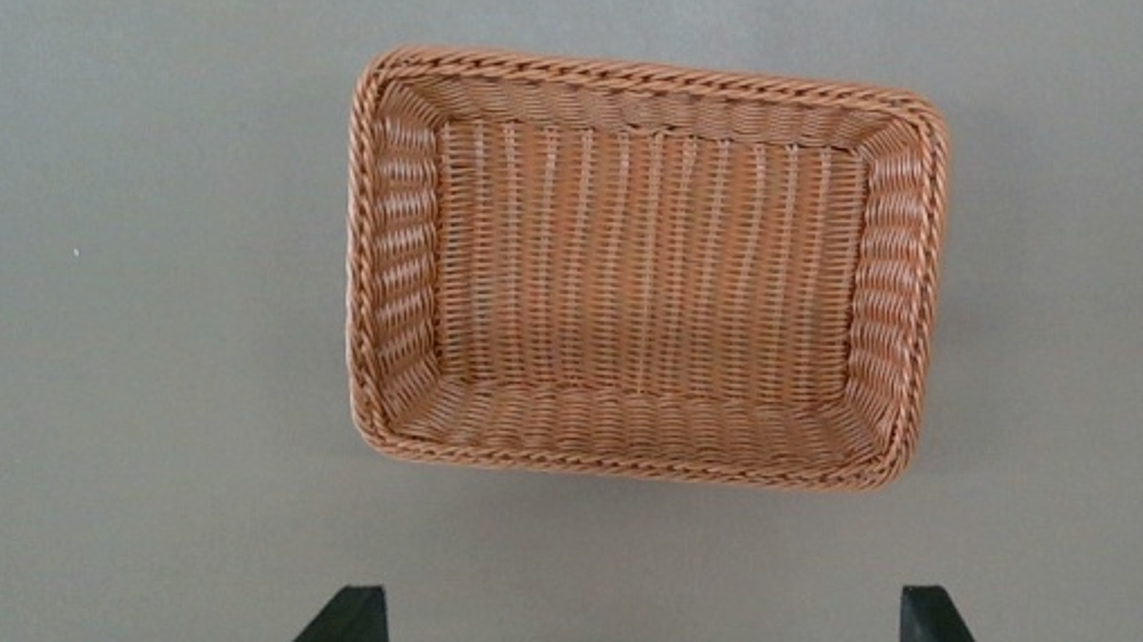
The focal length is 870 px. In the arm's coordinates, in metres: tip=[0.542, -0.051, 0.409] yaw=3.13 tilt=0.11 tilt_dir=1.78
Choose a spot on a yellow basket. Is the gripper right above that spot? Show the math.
Yellow basket: at (627, 268)
Spot straight below the gripper: (670, 253)
Offset right in the picture ≈ -0.028 m
Offset up in the picture ≈ -0.009 m
Picture right, in the arm's axes = (cos(yaw), sin(yaw)) = (cos(3.13), sin(3.13)) = (-1.000, 0.012)
Picture up, in the arm's axes = (-sin(yaw), cos(yaw)) = (-0.012, -1.000)
Move = offset right × picture right + offset up × picture up = -0.028 × (-1.000, 0.012) + (-0.009) × (-0.012, -1.000) = (0.028, 0.009) m
Goal = tip + move = (0.542, -0.051) + (0.028, 0.009) = (0.570, -0.042) m
Distance to move = √(0.028² + 0.009²) = 0.029 m
Lined up (within 0.02 m)? 0.029 ≥ 0.02, so no
